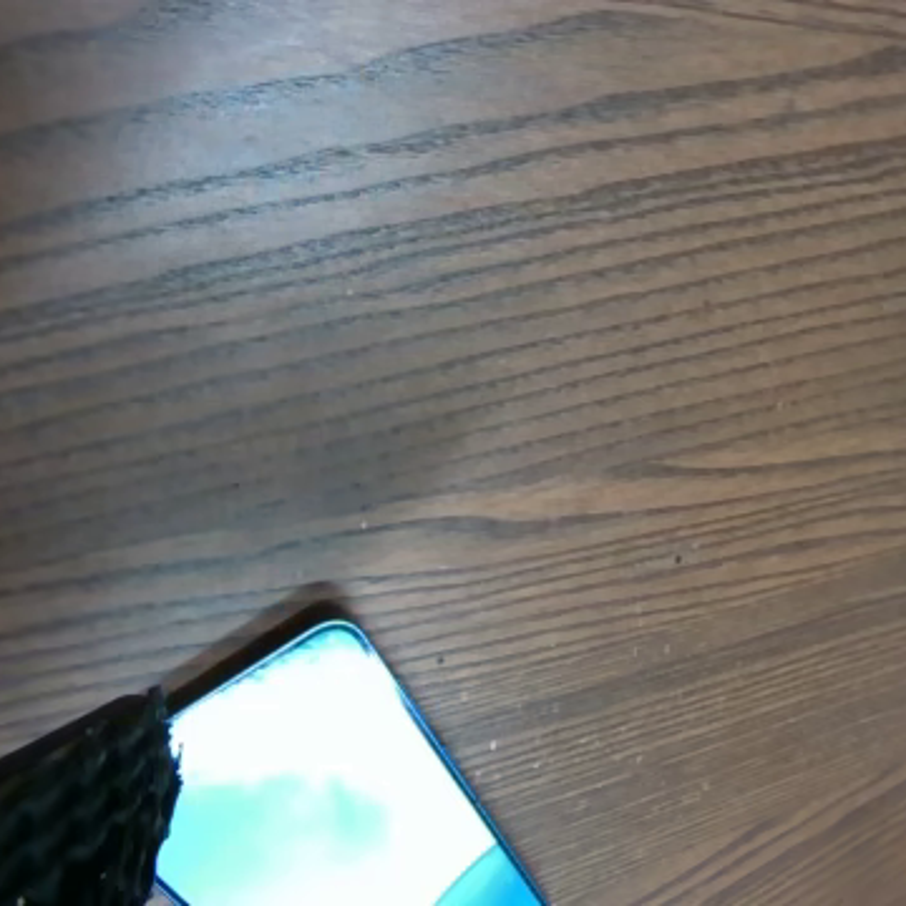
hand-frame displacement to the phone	0.063 m left; 0.111 m down; 0.083 m forward
